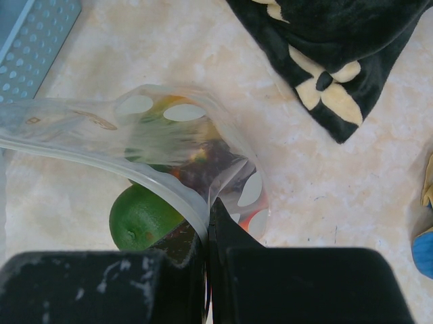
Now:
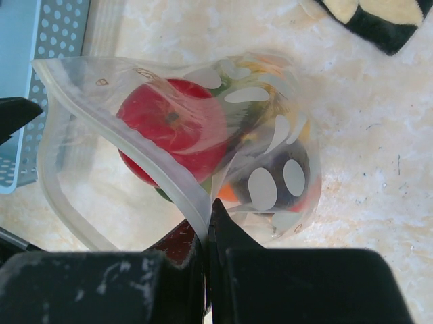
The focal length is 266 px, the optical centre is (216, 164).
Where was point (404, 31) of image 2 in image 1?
[350, 127]
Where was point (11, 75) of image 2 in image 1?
out of view
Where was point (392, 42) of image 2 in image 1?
[341, 134]
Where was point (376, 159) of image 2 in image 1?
[319, 227]
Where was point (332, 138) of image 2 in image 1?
[286, 203]
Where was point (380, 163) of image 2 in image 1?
[322, 231]
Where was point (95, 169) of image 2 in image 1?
[32, 196]
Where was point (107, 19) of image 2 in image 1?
[89, 44]
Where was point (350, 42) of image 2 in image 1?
[310, 125]
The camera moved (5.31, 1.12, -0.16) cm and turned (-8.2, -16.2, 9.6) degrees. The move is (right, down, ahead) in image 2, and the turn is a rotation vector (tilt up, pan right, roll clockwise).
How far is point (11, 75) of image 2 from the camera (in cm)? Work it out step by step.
In image 1: out of view, so can't triangulate
Estimated depth: about 38.6 cm
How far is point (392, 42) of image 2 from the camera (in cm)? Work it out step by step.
In image 1: (341, 134)
Lens distortion: small
With the camera's turn undone = (341, 134) rotated by (8.2, 16.2, -9.6) degrees = (445, 51)
Shift in x = 445 - 392 = 53 px
Pixels from centre = 445 - 216 = 229 px
Depth = (focal length * move right - pixels from centre * move ahead) / shift = (266 * 5.31 - 229 * (-0.16)) / 53 = (1412.46 - (-36.64)) / 53 = 1449.1 / 53 = 27.3 cm
